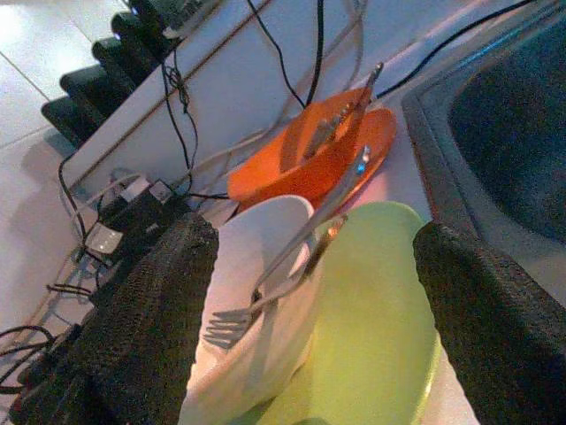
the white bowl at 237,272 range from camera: 10 inches
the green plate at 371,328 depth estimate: 7 inches
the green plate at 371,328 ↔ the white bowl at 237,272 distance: 4 inches
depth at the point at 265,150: 18 inches
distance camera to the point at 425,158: 12 inches
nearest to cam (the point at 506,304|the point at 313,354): the point at 506,304
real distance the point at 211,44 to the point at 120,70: 9 inches
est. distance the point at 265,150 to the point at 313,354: 12 inches
